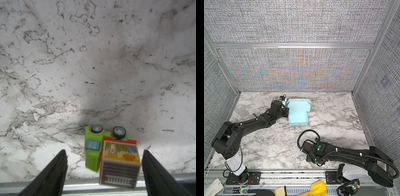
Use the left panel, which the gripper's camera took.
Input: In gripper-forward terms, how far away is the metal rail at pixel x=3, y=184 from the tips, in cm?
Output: 2.0
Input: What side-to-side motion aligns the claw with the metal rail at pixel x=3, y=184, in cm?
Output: left 13.5
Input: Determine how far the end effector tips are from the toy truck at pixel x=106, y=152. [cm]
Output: 1.4
